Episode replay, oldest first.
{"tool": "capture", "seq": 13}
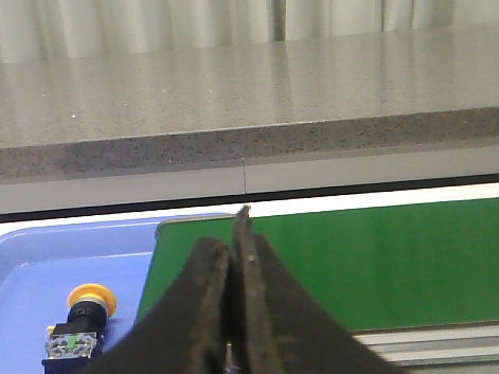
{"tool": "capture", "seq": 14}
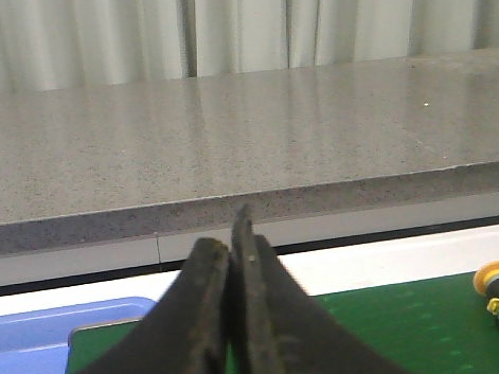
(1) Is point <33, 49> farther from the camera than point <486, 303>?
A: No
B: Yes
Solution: B
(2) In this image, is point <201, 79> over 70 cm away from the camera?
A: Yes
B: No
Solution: A
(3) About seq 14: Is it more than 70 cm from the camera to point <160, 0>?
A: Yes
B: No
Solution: A
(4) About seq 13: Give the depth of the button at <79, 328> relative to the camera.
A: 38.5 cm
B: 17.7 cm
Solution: A
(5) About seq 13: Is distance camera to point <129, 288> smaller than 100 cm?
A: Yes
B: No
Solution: A
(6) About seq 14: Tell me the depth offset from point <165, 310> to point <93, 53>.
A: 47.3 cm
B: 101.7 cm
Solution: B
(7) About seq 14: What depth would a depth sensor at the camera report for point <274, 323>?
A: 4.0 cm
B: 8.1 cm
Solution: B
